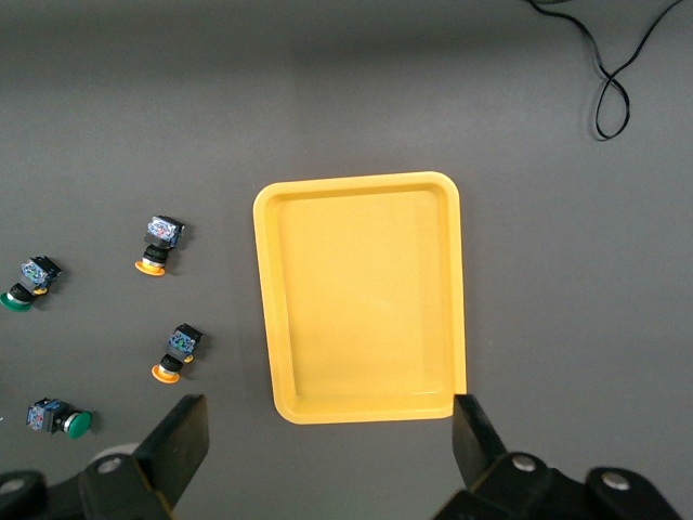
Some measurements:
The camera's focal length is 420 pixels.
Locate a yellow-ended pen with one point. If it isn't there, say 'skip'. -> skip
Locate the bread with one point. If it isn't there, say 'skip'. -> skip
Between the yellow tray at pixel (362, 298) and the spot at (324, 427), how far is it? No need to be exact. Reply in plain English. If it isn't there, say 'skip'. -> Approximately 0.20 meters.
